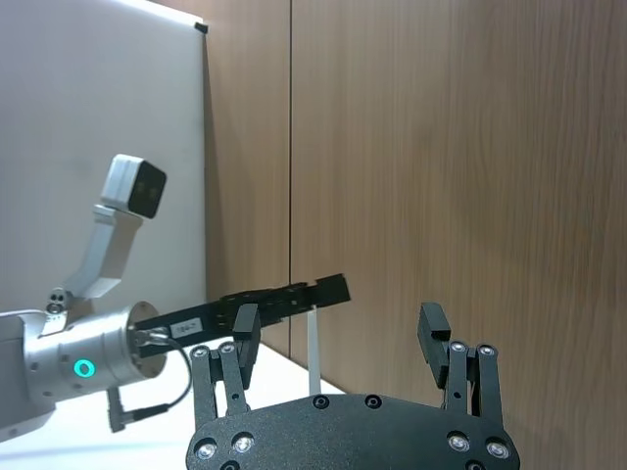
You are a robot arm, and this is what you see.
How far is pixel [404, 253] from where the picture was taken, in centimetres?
45.4 cm, roughly.
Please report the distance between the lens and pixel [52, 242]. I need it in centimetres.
Close to 70.2 cm.
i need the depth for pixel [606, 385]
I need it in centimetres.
Maybe 29.9 cm.
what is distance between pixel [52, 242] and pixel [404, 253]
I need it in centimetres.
Just about 63.9 cm.
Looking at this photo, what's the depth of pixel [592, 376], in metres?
Depth: 0.306 m.
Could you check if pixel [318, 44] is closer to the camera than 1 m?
Yes.
